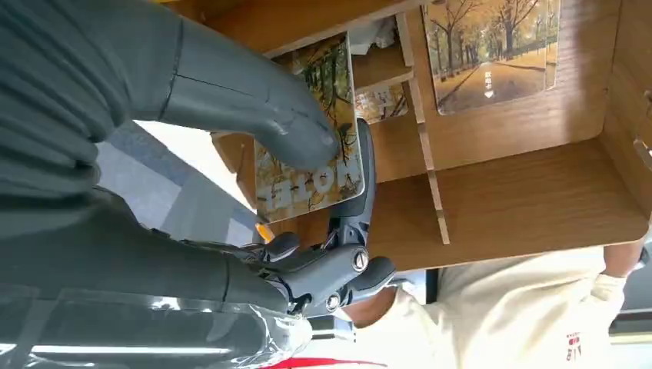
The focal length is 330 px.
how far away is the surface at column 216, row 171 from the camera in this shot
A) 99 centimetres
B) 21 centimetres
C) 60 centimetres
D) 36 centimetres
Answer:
D) 36 centimetres
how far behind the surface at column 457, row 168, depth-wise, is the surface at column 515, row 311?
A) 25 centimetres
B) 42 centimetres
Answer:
B) 42 centimetres
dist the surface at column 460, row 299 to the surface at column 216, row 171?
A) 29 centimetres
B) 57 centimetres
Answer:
B) 57 centimetres
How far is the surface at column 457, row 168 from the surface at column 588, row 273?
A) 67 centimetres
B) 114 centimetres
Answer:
A) 67 centimetres
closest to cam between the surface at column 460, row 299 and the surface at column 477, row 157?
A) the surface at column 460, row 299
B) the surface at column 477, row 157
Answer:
B) the surface at column 477, row 157
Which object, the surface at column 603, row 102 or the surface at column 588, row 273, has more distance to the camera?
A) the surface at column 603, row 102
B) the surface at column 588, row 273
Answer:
B) the surface at column 588, row 273
